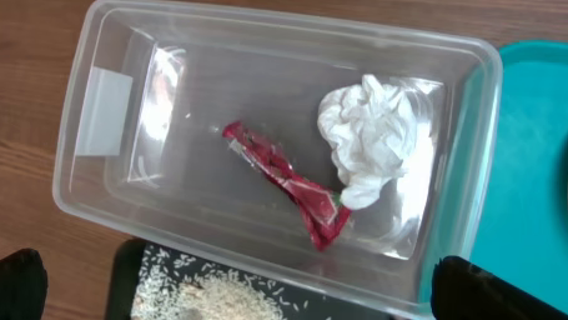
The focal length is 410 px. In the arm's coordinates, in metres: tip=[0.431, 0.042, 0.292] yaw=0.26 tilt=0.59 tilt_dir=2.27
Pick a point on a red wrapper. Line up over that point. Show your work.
Red wrapper: at (323, 214)
Going straight down, the gripper lands at: (324, 189)
Offset right in the picture ≈ -0.001 m
Offset up in the picture ≈ -0.022 m
Picture right, in the arm's axes = (cos(yaw), sin(yaw)) = (cos(0.26), sin(0.26)) = (0.966, 0.257)
Picture up, in the arm's axes = (-sin(yaw), cos(yaw)) = (-0.257, 0.966)
Move = offset right · picture right + offset up · picture up = -0.001 · (0.966, 0.257) + (-0.022) · (-0.257, 0.966) = (0.005, -0.022) m
New position = tip + move = (0.431, 0.042) + (0.005, -0.022) = (0.436, 0.020) m
Length of the move = √(0.005² + (-0.022)²) = 0.023 m
Lined up before moving (within 0.02 m)? 0.023 ≥ 0.02, so no
